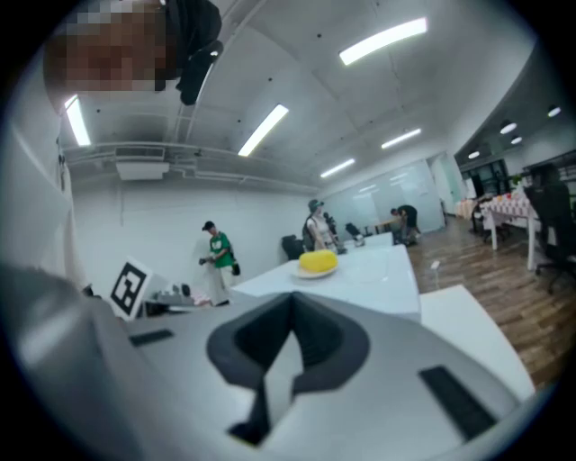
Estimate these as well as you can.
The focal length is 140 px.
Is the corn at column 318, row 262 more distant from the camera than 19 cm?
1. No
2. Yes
2. Yes
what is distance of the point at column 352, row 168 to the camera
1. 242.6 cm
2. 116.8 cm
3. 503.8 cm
3. 503.8 cm
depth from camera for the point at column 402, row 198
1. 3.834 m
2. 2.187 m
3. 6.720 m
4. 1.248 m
1. 3.834 m
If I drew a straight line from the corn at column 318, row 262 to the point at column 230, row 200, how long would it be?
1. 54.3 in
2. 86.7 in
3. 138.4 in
3. 138.4 in
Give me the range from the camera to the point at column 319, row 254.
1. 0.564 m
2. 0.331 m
2. 0.331 m
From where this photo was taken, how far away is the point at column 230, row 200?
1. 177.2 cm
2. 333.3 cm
2. 333.3 cm
